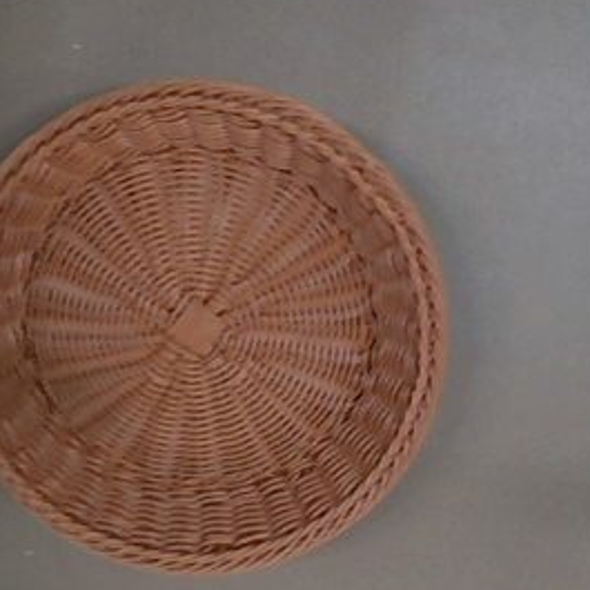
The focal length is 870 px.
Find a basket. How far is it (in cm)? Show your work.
Location: (197, 308)
Edge pixels: (17, 149), (373, 504)
Size in the image = √((373 - 17)² + (504 - 149)²) = 503 px
Physical size ≈ 29.1 cm
Depth = focal length · physical size / size in the image = 870 · 29.1 / 503 = 50.3 cm
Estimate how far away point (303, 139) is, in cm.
47.4
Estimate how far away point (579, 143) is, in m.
0.516
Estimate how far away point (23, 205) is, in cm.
50.5
